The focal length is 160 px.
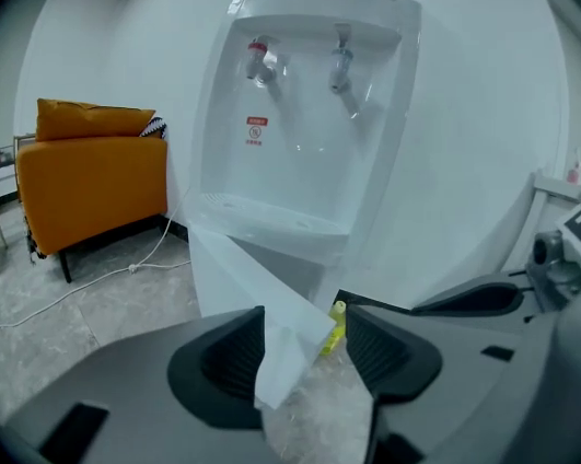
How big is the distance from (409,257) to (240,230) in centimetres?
55.8

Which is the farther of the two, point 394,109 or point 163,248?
point 163,248

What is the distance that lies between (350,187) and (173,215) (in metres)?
0.951

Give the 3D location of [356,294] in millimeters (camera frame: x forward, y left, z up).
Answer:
(612, -261, -258)

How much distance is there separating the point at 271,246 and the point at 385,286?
1.752ft

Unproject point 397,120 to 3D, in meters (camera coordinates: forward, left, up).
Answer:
(0.149, -0.126, 0.134)

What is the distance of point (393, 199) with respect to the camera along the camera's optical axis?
0.449 metres

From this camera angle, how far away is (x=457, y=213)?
382 mm

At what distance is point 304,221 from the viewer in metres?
0.227

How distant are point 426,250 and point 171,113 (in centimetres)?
126.1

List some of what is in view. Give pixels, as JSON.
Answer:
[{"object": "orange sofa", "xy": [90, 169]}, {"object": "water dispenser", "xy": [305, 108]}]

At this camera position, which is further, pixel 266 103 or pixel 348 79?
pixel 266 103

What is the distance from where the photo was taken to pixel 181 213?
2.623ft

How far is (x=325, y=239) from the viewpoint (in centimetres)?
21.1

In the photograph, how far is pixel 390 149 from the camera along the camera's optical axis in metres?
0.165

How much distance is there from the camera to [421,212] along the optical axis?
1.408 ft

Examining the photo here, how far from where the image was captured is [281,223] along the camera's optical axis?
0.687 ft

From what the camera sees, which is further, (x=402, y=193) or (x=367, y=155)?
(x=402, y=193)
